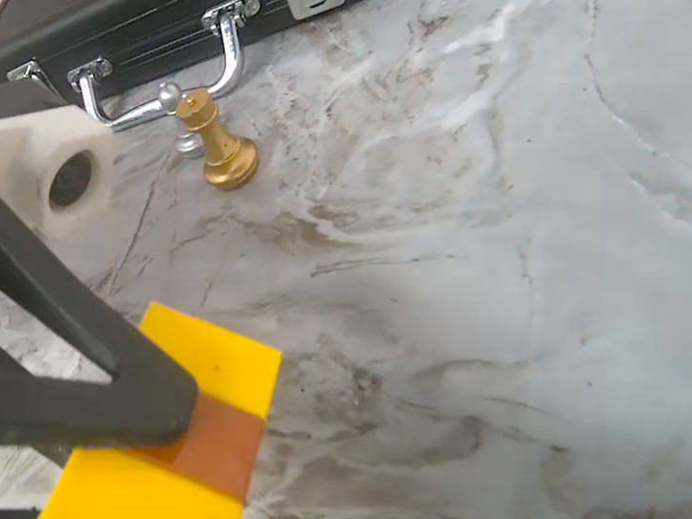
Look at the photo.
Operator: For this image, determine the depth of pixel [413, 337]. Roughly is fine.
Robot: 0.24 meters
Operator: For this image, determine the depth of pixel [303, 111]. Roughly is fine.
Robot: 0.34 meters
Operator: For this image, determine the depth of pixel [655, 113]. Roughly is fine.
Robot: 0.27 meters
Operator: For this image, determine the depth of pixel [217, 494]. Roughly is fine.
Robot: 0.12 meters
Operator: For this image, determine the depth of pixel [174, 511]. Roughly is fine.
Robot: 0.11 meters
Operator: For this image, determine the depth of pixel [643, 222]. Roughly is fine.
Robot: 0.25 meters
